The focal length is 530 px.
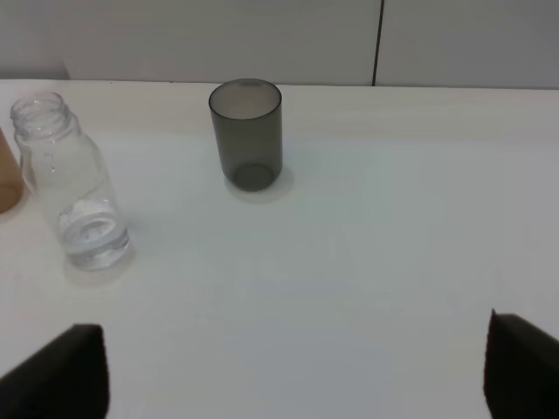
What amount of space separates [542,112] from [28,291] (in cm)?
62.6

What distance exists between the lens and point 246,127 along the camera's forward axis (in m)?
0.514

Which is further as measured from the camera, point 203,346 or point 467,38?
point 467,38

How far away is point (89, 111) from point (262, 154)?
11.63 inches

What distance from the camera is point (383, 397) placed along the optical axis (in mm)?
404

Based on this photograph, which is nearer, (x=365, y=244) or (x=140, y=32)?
(x=365, y=244)

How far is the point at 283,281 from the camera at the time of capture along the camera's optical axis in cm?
48.9

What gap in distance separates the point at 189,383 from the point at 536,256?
336 mm

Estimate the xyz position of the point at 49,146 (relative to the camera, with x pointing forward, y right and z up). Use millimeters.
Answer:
(435, -188, 52)

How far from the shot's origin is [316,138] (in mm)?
655

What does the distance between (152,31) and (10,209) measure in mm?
304

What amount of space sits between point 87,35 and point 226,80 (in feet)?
0.643

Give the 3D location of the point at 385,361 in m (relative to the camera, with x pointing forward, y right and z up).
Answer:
(0.426, 0.083, -0.121)

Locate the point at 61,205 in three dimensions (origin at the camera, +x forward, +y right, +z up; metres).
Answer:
(0.458, -0.188, 0.004)

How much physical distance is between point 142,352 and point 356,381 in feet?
0.570

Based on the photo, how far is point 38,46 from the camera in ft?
2.485

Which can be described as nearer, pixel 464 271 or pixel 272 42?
pixel 464 271

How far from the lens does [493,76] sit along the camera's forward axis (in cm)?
71.9

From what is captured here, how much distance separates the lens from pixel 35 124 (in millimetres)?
426

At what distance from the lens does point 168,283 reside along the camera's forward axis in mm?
491

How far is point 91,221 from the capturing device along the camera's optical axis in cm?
48.5
